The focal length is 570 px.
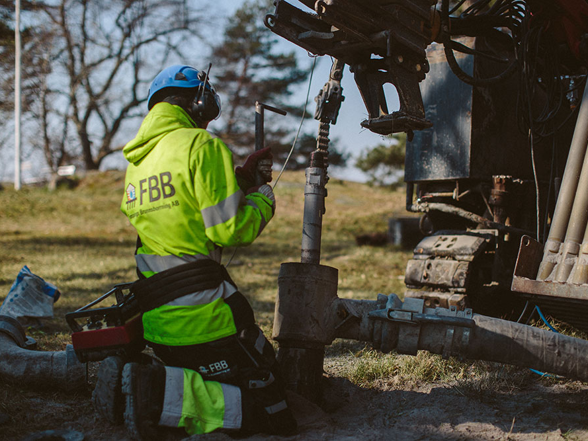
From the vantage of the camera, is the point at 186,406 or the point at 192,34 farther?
the point at 192,34

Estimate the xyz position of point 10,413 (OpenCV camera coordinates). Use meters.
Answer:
(-1.56, 1.07, 3.20)

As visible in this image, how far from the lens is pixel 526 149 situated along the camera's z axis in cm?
502

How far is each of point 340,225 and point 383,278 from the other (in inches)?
232

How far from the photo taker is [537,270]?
3.43 meters

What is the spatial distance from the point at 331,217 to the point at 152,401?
13130 millimetres

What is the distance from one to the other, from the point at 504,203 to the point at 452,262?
29.0 inches

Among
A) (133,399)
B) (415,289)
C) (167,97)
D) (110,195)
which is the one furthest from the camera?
(110,195)

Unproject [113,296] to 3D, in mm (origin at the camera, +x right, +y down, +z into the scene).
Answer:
(-2167, 913, 6937)

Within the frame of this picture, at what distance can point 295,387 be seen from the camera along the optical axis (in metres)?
3.39

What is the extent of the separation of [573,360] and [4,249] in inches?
380

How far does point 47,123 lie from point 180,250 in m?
22.6

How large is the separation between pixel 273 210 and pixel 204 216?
461mm

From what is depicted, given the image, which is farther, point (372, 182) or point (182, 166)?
point (372, 182)

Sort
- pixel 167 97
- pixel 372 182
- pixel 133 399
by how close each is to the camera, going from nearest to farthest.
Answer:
pixel 133 399 → pixel 167 97 → pixel 372 182

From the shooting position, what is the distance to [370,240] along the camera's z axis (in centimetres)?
1214

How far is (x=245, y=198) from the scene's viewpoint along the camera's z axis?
10.2ft

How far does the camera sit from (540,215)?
4.86 m

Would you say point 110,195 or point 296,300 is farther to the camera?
point 110,195

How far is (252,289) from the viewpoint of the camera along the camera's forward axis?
7.69 metres

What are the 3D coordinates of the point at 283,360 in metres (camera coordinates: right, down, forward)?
(-0.06, 0.83, 3.41)

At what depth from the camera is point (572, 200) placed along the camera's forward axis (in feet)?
11.3

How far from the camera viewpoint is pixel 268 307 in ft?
21.6
